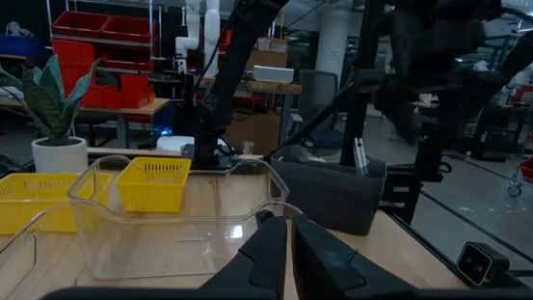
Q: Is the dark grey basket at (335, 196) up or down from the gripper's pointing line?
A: down
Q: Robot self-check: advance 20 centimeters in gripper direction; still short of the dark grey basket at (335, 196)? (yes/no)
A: yes
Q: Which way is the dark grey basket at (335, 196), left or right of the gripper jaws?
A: right
